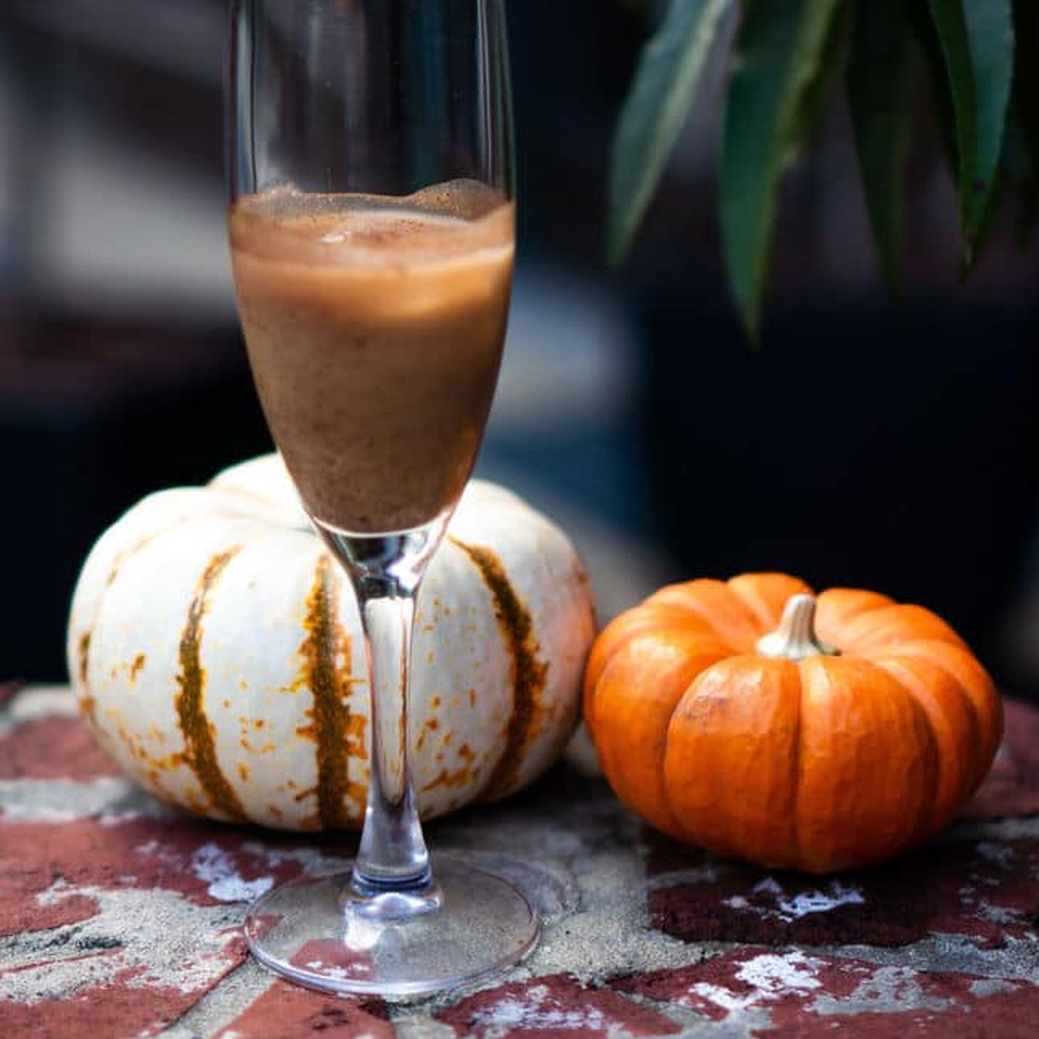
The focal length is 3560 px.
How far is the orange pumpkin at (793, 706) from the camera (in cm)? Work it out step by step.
Endpoints: (583, 722), (1004, 722)
Actual size ≈ 9.2 cm
Apparent size = 1004 − 583 = 421 px
Distance from the camera = focal length × actual size / apparent size = 3560 × 9.2 / 421 = 77.8 cm
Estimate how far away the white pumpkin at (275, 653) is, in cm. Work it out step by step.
Endpoints: (66, 643), (592, 643)
Actual size ≈ 11.8 cm
Apparent size = 592 − 66 = 526 px
Distance from the camera = focal length × actual size / apparent size = 3560 × 11.8 / 526 = 79.9 cm
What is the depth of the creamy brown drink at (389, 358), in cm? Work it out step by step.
Endpoints: (371, 196), (371, 535)
Actual size ≈ 6.9 cm
Apparent size = 535 − 196 = 339 px
Distance from the camera = focal length × actual size / apparent size = 3560 × 6.9 / 339 = 72.5 cm
